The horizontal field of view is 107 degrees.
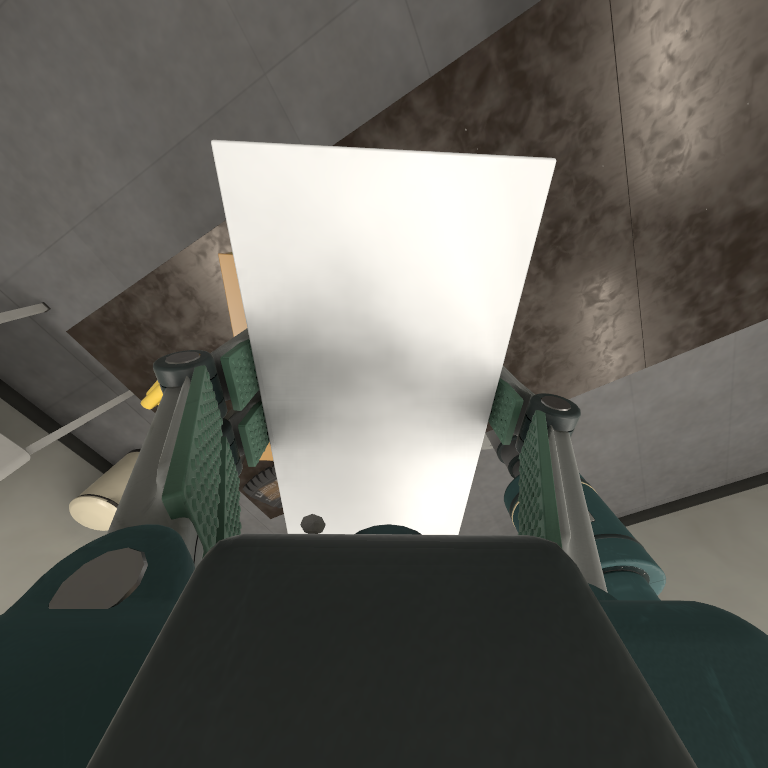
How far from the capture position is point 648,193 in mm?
547

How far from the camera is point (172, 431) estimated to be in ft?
0.236

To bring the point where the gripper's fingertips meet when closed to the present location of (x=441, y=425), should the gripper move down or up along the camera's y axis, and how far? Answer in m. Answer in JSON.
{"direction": "down", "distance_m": 0.030}

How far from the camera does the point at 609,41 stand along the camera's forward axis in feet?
1.480

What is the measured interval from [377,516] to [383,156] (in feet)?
0.612

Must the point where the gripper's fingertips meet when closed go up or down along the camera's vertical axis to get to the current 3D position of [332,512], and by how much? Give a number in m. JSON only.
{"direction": "down", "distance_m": 0.091}

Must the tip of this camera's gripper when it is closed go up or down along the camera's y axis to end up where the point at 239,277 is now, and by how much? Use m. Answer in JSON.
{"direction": "up", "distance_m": 0.036}

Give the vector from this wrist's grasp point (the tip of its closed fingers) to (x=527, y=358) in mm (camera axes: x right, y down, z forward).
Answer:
(363, -56, 528)

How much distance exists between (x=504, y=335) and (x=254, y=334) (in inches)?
4.40

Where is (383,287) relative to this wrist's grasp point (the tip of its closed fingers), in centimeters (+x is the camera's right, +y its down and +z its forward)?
(0.3, -3.2, -6.0)

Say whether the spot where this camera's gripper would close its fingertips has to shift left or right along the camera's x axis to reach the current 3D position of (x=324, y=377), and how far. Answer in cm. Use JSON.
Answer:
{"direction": "left", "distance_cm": 2.5}

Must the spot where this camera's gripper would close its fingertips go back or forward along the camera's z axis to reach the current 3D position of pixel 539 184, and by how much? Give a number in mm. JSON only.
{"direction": "back", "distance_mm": 75}

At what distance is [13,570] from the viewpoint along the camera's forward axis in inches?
49.16

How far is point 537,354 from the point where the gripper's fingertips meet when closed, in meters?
0.653

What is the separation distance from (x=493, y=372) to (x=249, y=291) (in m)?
0.115

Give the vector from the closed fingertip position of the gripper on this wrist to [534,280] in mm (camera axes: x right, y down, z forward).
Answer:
(334, -220, 442)

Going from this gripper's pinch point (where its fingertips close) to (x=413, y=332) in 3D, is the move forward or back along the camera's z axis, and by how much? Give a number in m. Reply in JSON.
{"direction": "back", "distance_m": 0.050}

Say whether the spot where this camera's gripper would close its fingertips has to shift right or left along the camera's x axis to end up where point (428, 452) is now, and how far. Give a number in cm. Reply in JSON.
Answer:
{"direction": "right", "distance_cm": 2.9}

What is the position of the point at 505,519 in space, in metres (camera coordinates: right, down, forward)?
(0.887, 0.989, 2.050)

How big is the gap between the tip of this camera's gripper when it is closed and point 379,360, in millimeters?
44
